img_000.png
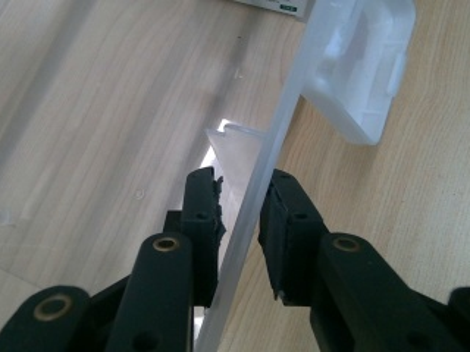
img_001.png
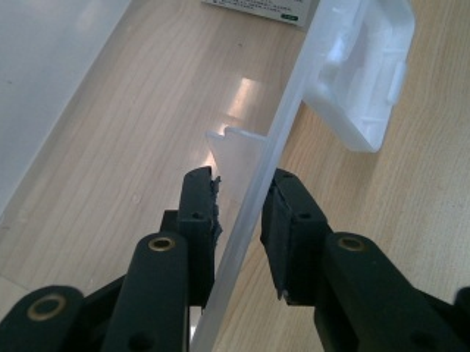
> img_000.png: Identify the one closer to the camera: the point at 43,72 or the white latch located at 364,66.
The white latch located at 364,66.
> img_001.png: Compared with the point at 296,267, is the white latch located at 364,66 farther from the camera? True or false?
True.
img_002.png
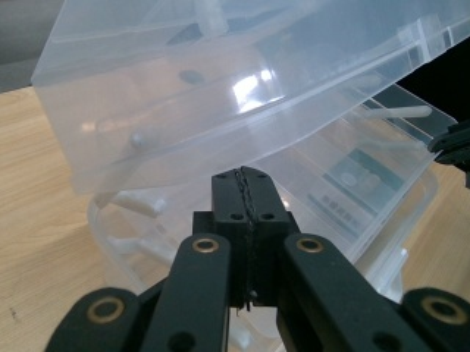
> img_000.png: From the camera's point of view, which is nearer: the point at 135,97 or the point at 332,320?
The point at 332,320.
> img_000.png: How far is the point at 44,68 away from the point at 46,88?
Approximately 17 millimetres.
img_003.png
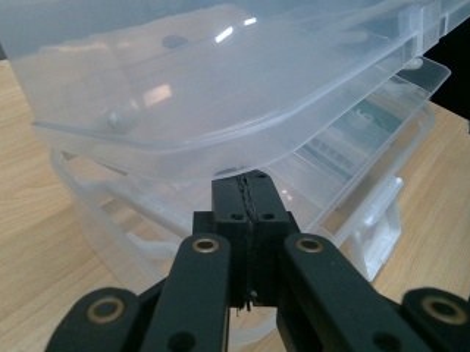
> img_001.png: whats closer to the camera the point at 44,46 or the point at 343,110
The point at 343,110.
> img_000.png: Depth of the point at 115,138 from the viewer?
Approximately 197 millimetres.
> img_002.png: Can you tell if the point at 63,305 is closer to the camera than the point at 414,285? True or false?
True.
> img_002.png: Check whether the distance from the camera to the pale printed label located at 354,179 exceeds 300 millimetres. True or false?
True.
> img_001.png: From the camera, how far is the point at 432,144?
Approximately 186 millimetres.
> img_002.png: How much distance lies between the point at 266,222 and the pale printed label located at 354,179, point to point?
Approximately 318 millimetres.
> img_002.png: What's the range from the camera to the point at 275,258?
Approximately 83 millimetres.
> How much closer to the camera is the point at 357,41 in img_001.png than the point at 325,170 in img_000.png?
57 millimetres.
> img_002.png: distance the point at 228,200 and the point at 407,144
Approximately 319 millimetres.
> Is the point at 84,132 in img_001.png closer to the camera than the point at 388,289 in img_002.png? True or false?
True.
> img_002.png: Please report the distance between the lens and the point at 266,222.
Approximately 82 millimetres.
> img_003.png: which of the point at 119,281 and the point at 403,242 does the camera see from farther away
The point at 403,242.
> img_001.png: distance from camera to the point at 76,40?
Approximately 220 millimetres.
